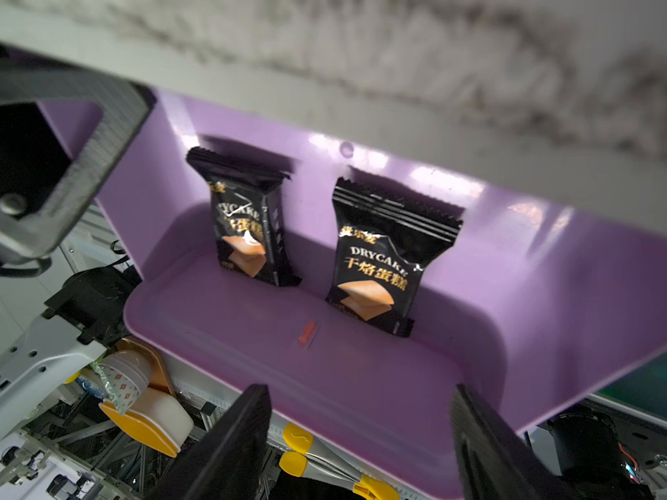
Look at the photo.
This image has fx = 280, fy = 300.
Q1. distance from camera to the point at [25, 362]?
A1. Close to 0.287 metres.

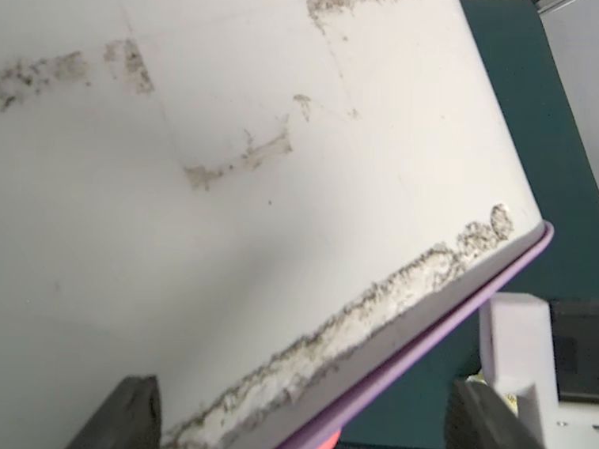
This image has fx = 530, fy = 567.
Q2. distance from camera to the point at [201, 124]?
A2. Close to 0.117 metres.

